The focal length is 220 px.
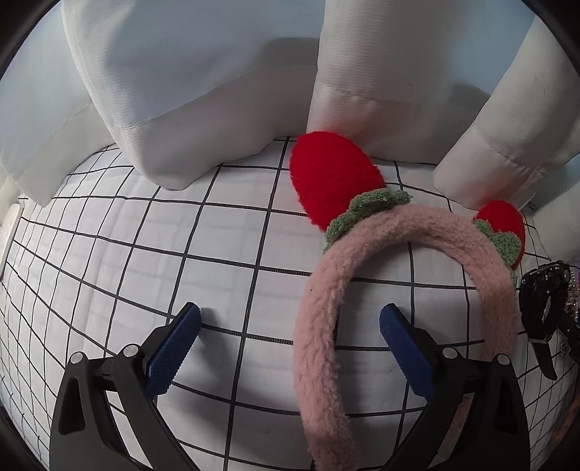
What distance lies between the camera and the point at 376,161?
163 mm

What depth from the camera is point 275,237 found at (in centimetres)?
13.4

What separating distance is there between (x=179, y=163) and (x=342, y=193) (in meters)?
0.113

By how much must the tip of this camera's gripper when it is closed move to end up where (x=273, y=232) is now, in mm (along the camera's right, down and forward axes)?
(-9, -41, 5)

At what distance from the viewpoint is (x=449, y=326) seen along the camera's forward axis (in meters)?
0.106

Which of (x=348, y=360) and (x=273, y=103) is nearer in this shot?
(x=348, y=360)

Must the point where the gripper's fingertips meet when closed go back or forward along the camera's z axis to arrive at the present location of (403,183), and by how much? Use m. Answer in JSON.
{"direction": "forward", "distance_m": 0.023}

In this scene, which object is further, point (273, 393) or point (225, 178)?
point (225, 178)

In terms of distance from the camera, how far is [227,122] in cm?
13.3

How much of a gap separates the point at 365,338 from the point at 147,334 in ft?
0.414

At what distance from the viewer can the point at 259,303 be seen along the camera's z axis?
0.381 ft

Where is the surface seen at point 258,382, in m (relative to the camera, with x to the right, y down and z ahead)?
(-0.016, 0.072, 0.097)

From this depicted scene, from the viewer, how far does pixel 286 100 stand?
14.7 cm

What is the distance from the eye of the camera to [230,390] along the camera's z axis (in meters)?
0.094

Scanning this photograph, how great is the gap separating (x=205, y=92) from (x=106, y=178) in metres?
0.150

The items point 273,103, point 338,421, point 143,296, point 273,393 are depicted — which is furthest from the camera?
point 273,103

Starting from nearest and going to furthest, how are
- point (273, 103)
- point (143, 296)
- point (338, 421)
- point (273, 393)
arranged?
point (338, 421)
point (273, 393)
point (143, 296)
point (273, 103)

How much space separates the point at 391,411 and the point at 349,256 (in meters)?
0.092

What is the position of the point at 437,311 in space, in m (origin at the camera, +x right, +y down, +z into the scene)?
(0.092, 0.043, 0.111)

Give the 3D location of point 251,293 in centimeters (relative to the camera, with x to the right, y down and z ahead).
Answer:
(-2.1, 2.8, 11.8)

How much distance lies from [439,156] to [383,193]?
0.394 ft

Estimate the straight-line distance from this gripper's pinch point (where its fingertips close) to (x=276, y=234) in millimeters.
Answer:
40

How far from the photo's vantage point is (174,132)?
115 millimetres

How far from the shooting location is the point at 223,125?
13.4 centimetres

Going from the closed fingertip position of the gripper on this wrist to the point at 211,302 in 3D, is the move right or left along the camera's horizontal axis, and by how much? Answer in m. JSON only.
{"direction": "left", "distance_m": 0.043}

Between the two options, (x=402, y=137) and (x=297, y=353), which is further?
(x=402, y=137)

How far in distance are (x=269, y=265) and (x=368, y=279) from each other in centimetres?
5.7
